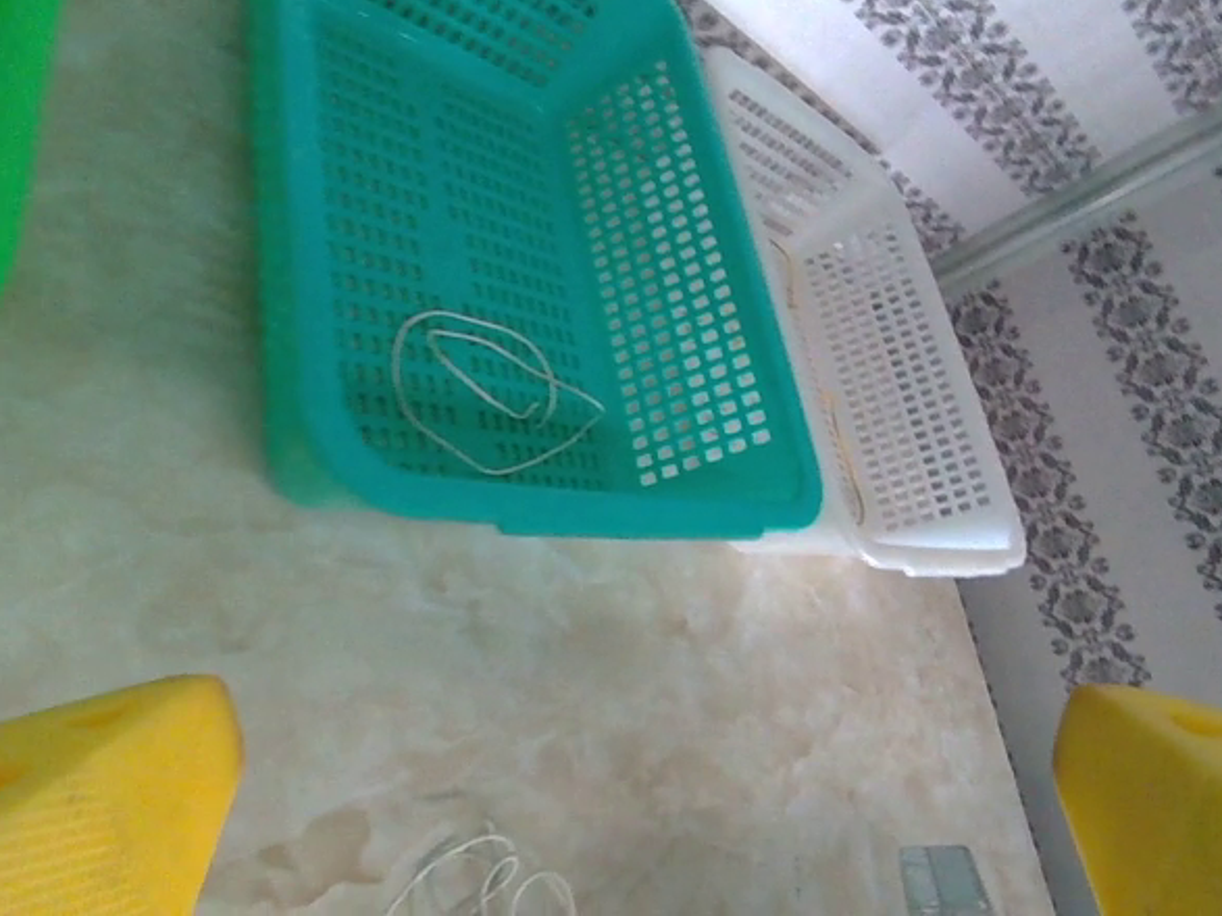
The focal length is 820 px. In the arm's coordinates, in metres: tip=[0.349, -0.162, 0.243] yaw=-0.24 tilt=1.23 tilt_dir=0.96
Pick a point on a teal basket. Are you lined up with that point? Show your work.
Teal basket: pixel (490, 144)
Going straight down, the gripper lands at: (45, 879)
Gap right in the picture ≈ 0.080 m
Gap up in the picture ≈ 0.388 m
Picture right, in the arm's axes = (cos(yaw), sin(yaw)) = (cos(-0.24), sin(-0.24)) = (0.971, -0.238)
Picture up, in the arm's axes = (-sin(yaw), cos(yaw)) = (0.238, 0.971)
Move = gap right × picture right + gap up × picture up = 0.080 × (0.971, -0.238) + 0.388 × (0.238, 0.971) = (0.170, 0.358) m
Target = tip + move = (0.349, -0.162) + (0.170, 0.358) = (0.519, 0.196) m
Length of the move = √(0.170² + 0.358²) = 0.396 m
Lined up (within 0.02 m)? 0.396 ≥ 0.02, so no
